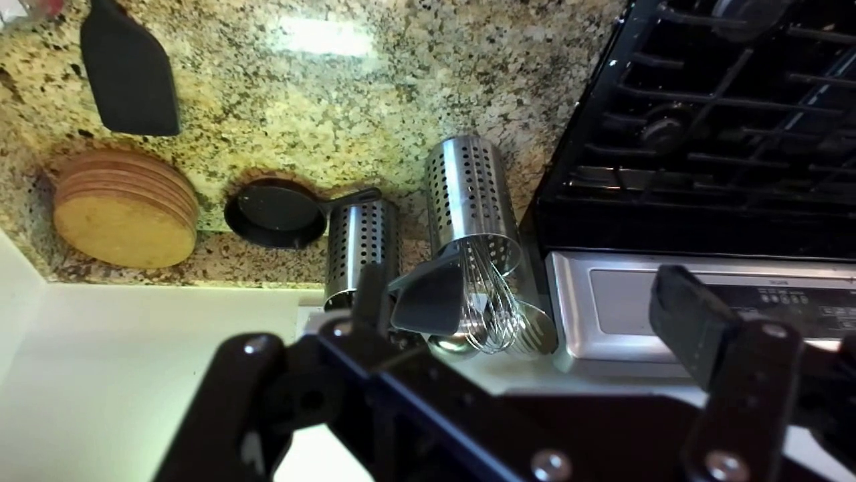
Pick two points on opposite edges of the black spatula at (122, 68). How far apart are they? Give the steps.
Actual size ~ 9.9 cm
Endpoints: (88, 75), (169, 61)
Size in the image = sqrt((169 - 88)**2 + (75 - 61)**2) = 82 px
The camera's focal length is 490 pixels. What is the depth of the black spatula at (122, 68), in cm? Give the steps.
Depth = focal length * actual size / size in the image = 490 * 9.9 / 82 = 59.2 cm
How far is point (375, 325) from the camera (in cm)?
12.5
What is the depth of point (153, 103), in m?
0.61
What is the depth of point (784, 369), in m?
0.10
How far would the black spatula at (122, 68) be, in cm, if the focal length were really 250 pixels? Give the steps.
Depth = focal length * actual size / size in the image = 250 * 9.9 / 82 = 30.2 cm
